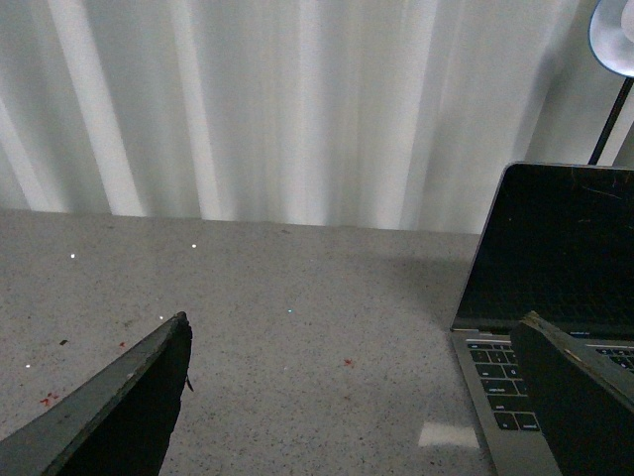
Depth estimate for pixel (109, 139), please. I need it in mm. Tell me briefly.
Its depth is about 602 millimetres.

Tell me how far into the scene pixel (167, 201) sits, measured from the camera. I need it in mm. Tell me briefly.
The camera is 681 millimetres from pixel (167, 201).

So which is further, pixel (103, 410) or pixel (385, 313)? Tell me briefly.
The more distant is pixel (385, 313).

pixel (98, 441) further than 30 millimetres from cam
Yes

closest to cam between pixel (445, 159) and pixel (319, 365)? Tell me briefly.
Pretty sure it's pixel (319, 365).

